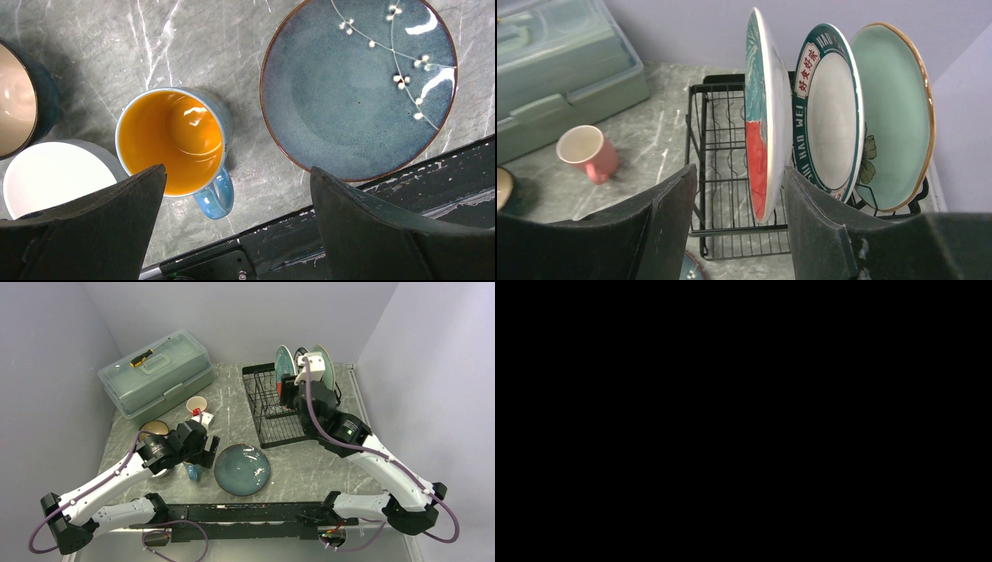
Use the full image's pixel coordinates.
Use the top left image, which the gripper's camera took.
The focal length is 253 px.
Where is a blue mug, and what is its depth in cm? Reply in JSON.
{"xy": [172, 140], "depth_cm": 29.7}
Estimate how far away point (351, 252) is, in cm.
8.9
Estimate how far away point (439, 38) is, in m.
0.262
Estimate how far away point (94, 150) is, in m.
0.254
